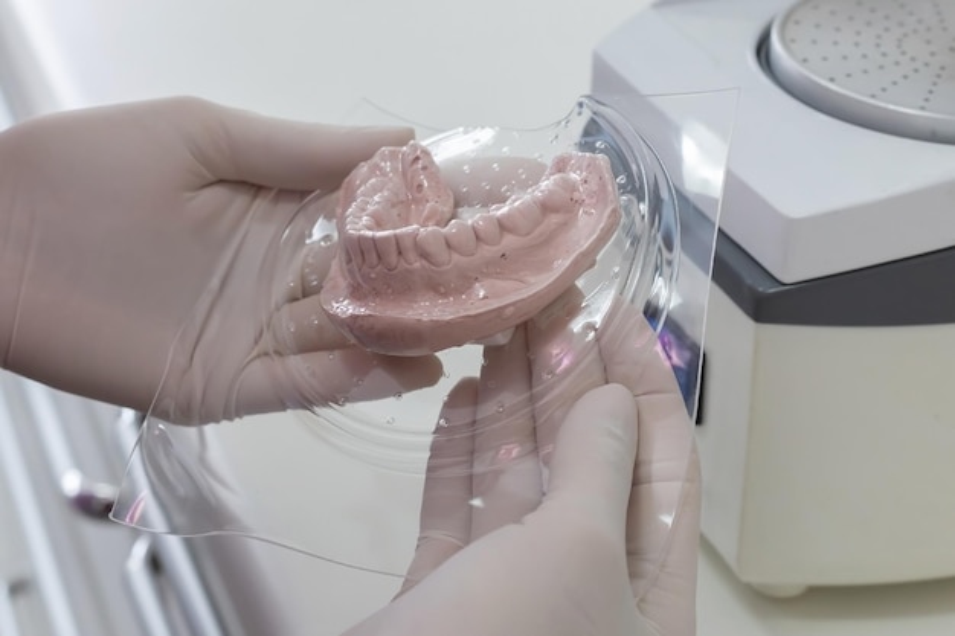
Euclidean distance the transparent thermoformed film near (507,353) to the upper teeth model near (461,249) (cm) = 2.6
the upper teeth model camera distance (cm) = 37.9
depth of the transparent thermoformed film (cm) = 38.7
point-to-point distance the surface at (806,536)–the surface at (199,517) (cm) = 14.1
